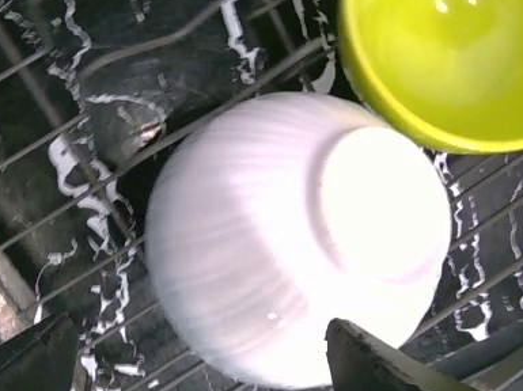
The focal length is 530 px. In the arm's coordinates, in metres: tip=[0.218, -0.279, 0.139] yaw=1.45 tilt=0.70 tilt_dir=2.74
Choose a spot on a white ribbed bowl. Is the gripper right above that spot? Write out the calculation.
White ribbed bowl: pixel (296, 232)
Where the gripper would land: (183, 297)
Gap right in the picture ≈ 0.031 m
Gap up in the picture ≈ 0.025 m
Picture right, in the arm's axes = (cos(yaw), sin(yaw)) = (cos(1.45), sin(1.45)) = (0.121, 0.993)
Picture up, in the arm's axes = (-sin(yaw), cos(yaw)) = (-0.993, 0.121)
Move = gap right × picture right + gap up × picture up = 0.031 × (0.121, 0.993) + 0.025 × (-0.993, 0.121) = (-0.021, 0.034) m
New position = tip + move = (0.218, -0.279) + (-0.021, 0.034) = (0.197, -0.245) m
Distance to move = √((-0.021)² + 0.034²) = 0.040 m
Lined up (within 0.02 m)? 0.040 ≥ 0.02, so no
